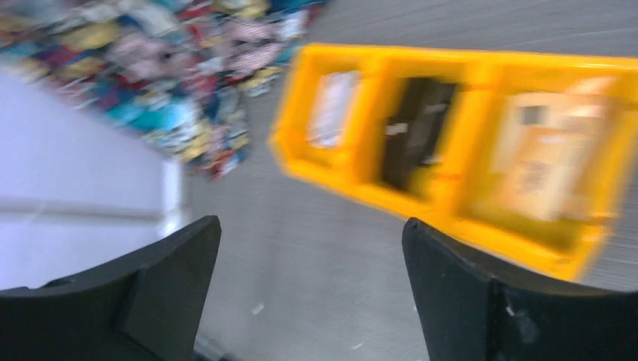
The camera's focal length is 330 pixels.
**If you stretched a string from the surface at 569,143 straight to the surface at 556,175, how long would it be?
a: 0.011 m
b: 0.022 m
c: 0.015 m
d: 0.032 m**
d

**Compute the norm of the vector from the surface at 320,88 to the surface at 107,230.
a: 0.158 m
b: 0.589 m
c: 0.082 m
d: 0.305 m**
b

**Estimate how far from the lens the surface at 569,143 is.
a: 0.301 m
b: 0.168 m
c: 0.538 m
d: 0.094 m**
a

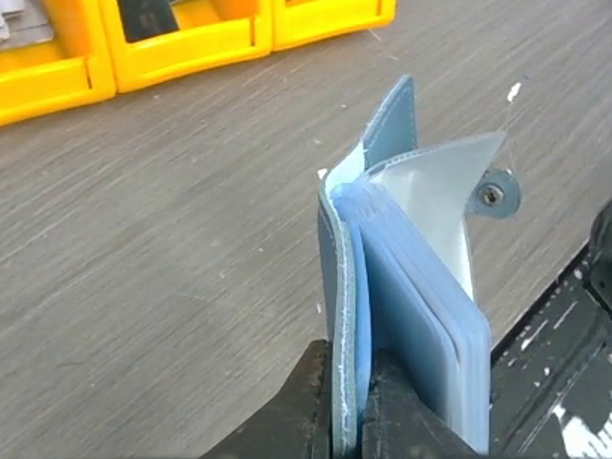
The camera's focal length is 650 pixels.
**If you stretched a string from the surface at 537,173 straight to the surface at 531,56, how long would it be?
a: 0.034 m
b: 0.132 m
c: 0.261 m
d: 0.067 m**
b

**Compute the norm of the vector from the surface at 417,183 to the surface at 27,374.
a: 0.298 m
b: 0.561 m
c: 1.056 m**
a

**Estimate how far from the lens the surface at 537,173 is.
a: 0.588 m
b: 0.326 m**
a

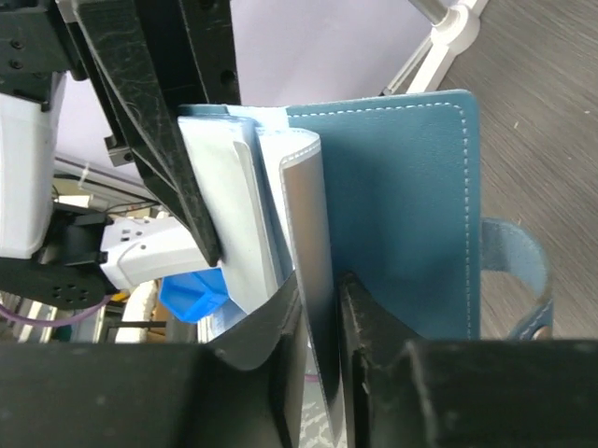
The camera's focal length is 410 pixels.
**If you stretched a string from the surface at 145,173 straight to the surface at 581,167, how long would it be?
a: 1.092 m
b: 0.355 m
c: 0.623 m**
b

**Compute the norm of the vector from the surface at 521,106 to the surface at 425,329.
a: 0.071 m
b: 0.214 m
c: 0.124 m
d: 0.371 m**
d

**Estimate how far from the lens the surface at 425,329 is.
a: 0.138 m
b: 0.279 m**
a

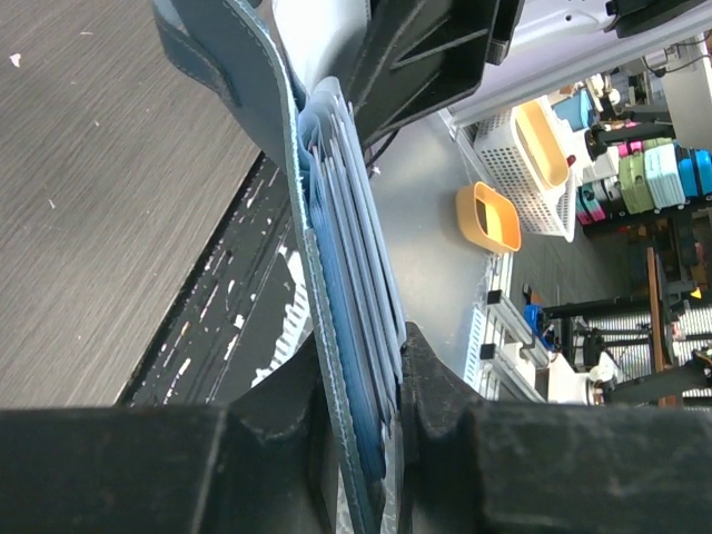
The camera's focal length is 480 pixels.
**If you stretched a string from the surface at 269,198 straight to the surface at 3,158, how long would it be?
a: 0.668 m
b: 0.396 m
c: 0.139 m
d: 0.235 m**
d

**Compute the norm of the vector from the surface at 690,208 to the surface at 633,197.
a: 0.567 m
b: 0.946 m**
a

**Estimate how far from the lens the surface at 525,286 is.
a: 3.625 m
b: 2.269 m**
a

